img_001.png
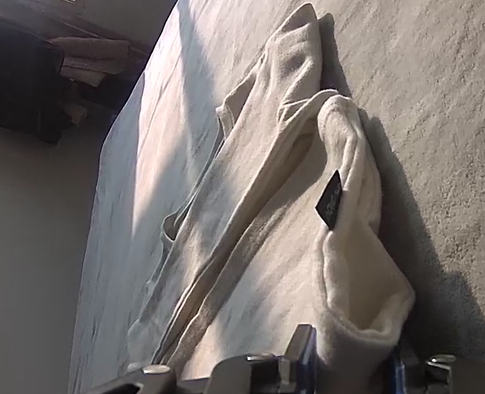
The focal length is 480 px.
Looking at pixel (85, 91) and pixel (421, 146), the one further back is pixel (85, 91).
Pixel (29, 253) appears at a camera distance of 2.2 metres.
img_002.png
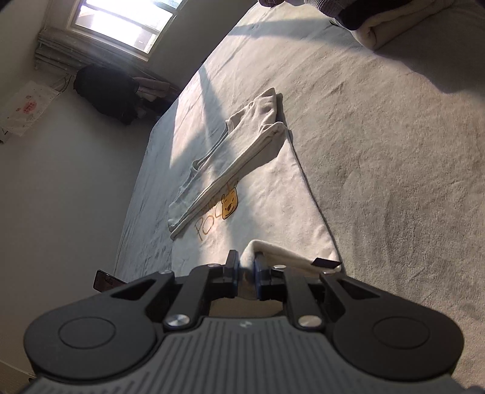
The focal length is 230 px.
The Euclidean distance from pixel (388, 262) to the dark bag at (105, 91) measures 2.9 metres.
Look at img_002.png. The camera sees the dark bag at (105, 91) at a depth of 2.1 metres.
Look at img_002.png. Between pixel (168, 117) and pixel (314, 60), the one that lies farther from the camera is pixel (168, 117).
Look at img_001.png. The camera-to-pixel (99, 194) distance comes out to 1.7 metres.
